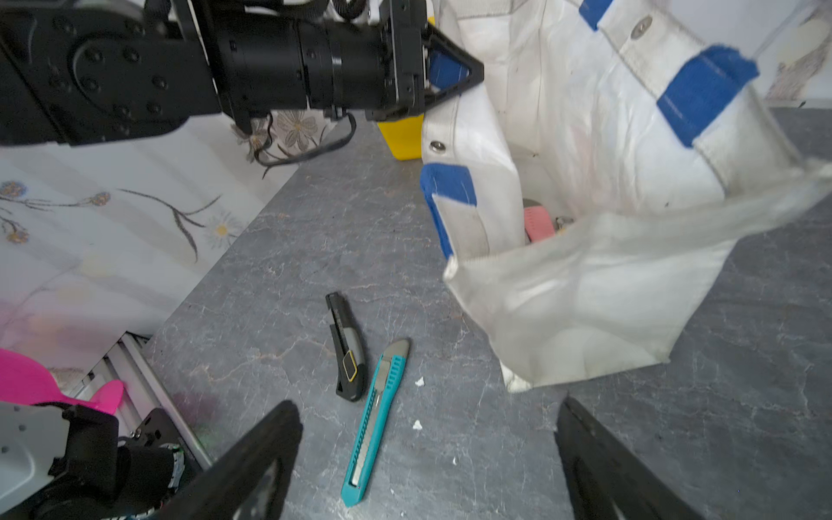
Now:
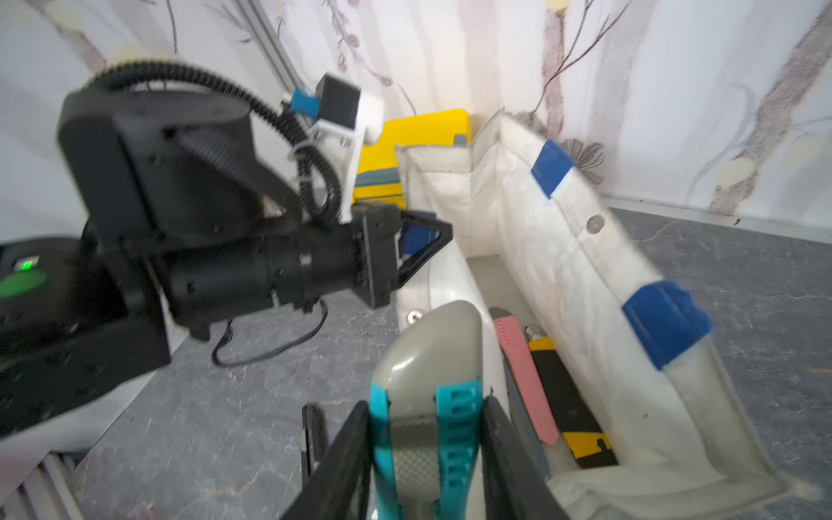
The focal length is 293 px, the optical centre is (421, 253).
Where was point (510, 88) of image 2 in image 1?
out of view
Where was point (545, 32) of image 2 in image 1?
out of view
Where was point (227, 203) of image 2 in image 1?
moved
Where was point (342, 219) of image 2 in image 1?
[370, 16]
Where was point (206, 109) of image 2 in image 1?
moved
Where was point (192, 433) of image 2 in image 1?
[238, 315]
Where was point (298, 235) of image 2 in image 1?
[328, 27]
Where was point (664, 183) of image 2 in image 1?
hidden
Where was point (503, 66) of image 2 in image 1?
out of view
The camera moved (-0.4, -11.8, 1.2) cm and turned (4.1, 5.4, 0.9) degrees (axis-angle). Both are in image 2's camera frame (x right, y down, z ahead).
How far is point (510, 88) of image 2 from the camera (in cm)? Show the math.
Same point in image 1: out of view, so can't triangulate
Depth by eye ~ 46.3 cm
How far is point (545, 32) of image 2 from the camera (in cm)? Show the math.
Same point in image 1: out of view, so can't triangulate
Depth by eye ~ 39.3 cm
